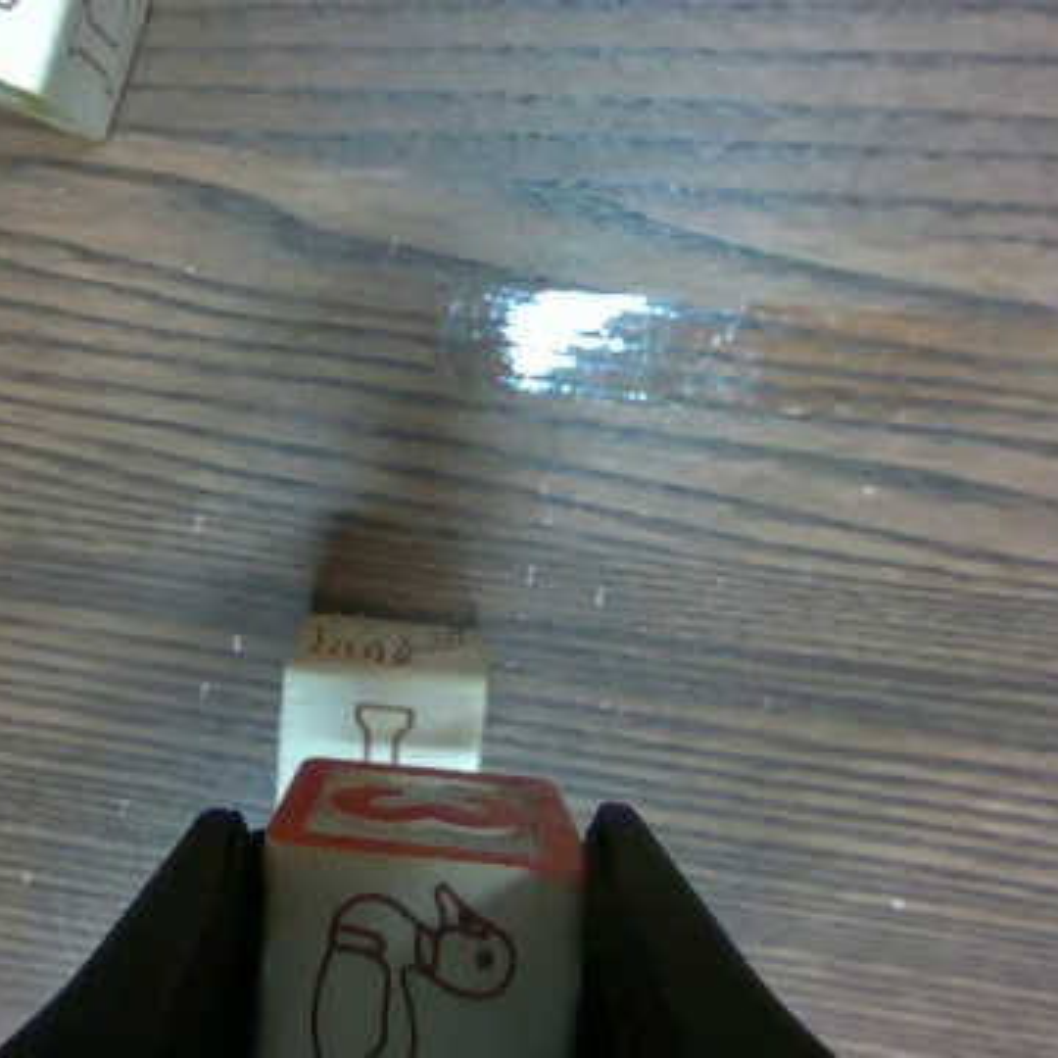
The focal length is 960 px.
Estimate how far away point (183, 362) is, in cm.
16.6
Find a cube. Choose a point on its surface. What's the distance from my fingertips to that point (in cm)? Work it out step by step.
Where the fingertips would meet: pixel (381, 868), depth ≈ 9.5 cm
Cube: pixel (424, 856), depth ≈ 8.2 cm
Ahead = object depth - fingertip depth = 8.2 - 9.5 = -1.3 cm
Right of the fingertips ≈ 0.4 cm
Down from the fingertips ≈ -0.6 cm
Distance = √(ahead² + right² + down²) = √((-1.3)² + 0.4² + (-0.6)²) = 1.5 cm
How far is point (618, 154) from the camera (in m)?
0.158
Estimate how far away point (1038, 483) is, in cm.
16.2
